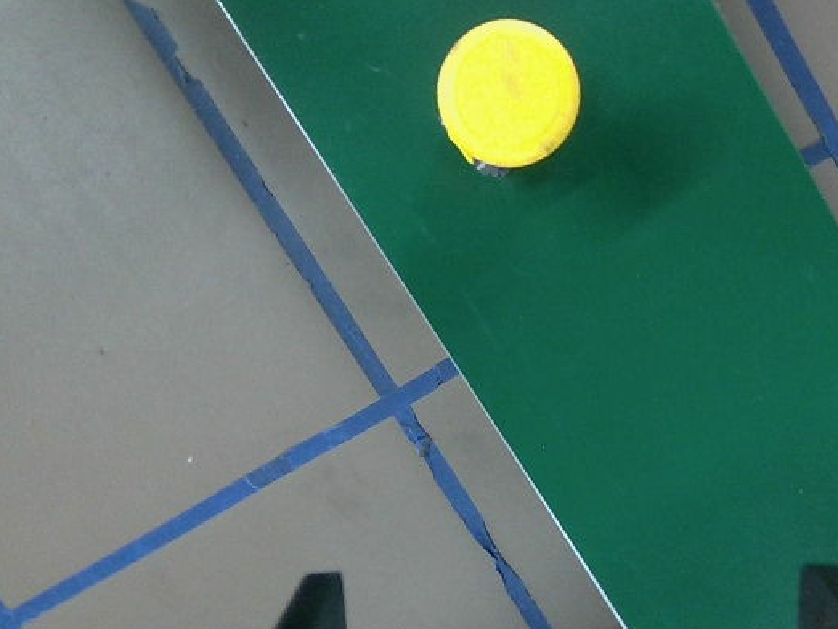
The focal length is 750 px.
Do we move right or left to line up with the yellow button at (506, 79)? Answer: left
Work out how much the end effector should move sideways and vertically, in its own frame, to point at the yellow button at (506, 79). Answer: 1.4 centimeters to the left and 11.7 centimeters up
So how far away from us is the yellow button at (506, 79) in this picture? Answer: around 20.6 centimeters
